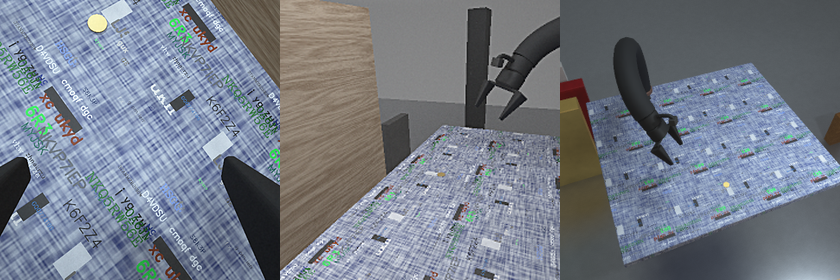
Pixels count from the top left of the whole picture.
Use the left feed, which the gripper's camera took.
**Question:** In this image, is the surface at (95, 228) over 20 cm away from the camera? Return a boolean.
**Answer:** True

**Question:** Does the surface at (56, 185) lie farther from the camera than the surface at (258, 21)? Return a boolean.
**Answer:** False

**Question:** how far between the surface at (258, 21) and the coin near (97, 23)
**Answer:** 59.9 cm

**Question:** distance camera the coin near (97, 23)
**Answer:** 31.2 cm

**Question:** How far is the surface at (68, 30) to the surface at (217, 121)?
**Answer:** 21.7 cm

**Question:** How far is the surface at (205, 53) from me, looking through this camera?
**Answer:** 33.2 cm

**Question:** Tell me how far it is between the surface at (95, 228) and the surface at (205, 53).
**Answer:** 25.6 cm

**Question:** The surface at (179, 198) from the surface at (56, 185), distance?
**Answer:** 14.1 cm

